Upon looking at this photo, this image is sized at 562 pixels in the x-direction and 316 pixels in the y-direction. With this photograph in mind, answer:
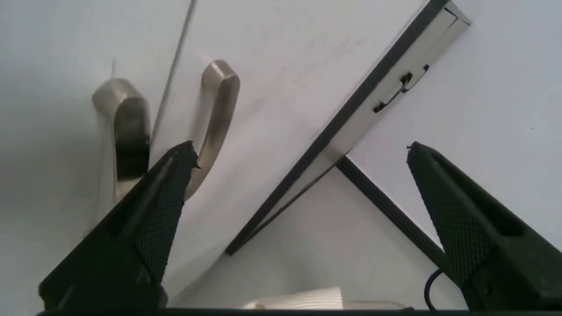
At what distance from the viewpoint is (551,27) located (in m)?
0.628

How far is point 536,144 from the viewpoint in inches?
29.02

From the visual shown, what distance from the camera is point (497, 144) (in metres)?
0.784

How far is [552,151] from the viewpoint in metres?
0.728

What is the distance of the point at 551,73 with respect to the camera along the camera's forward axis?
26.11 inches
